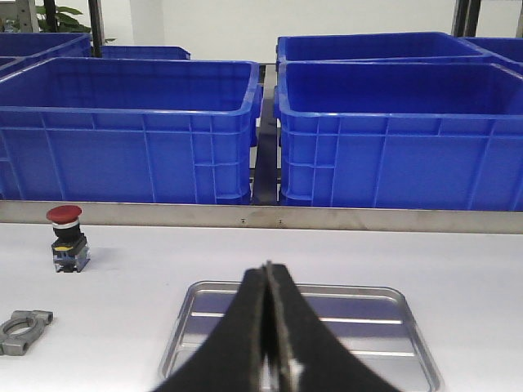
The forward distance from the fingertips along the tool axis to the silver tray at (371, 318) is 9.6 inches.
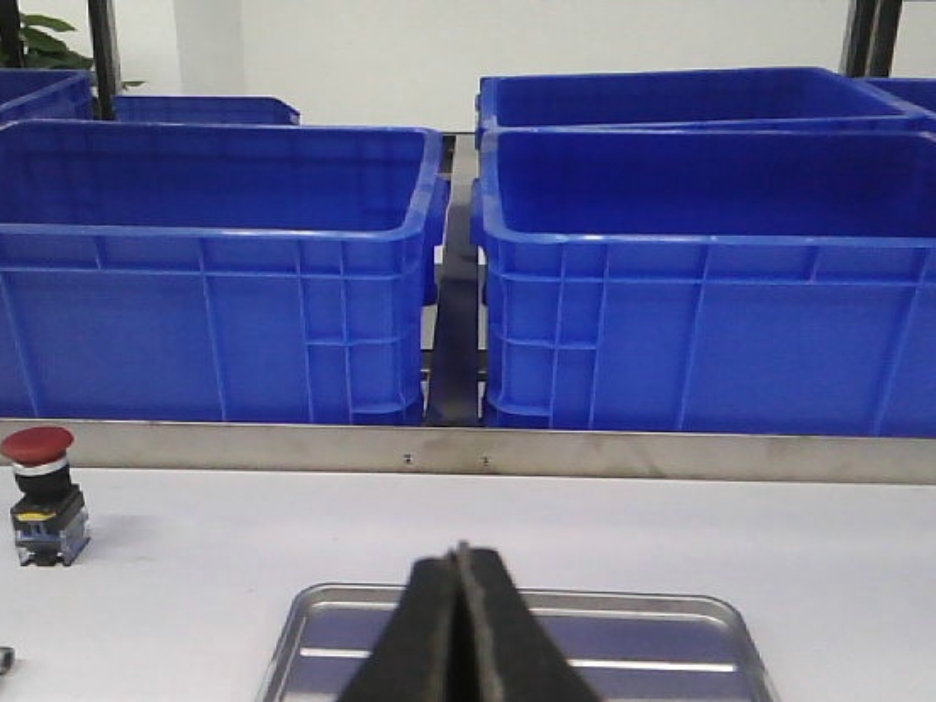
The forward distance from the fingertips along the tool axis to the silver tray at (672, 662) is 9.6 inches.
